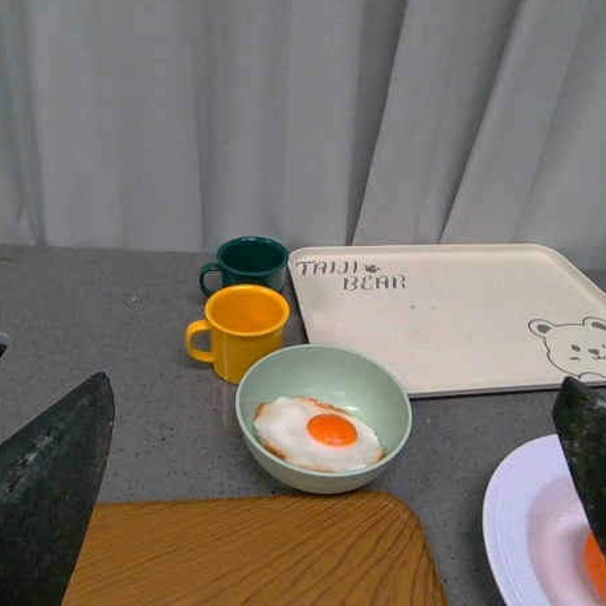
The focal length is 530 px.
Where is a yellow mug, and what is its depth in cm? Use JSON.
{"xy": [245, 320], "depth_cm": 51.2}
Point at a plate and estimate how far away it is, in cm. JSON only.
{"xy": [536, 527], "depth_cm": 36.6}
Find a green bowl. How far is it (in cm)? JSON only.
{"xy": [332, 375], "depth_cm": 45.9}
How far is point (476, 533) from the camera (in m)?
0.379
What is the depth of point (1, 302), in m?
0.590
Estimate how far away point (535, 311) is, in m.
0.617
